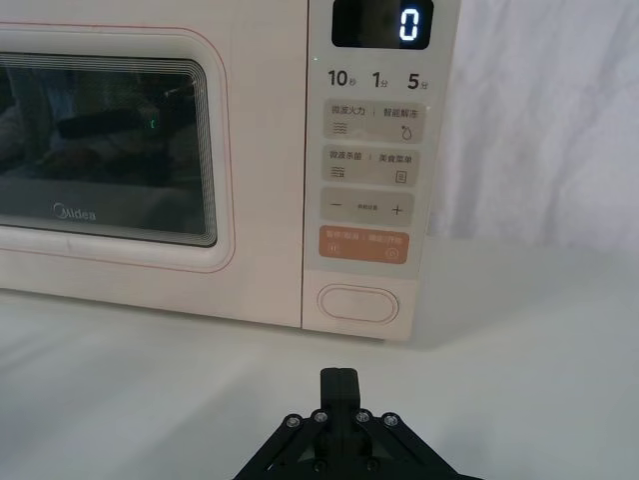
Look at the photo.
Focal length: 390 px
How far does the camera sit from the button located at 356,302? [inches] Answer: 11.0 inches from the camera.
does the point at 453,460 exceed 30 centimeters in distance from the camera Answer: no
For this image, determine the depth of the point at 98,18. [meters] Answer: The point at 98,18 sits about 0.230 meters away.
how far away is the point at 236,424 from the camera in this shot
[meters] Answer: 0.234 meters.
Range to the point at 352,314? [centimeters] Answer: Roughly 28.4 centimeters.
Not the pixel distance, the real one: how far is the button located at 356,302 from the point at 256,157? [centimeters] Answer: roughly 12.1 centimeters
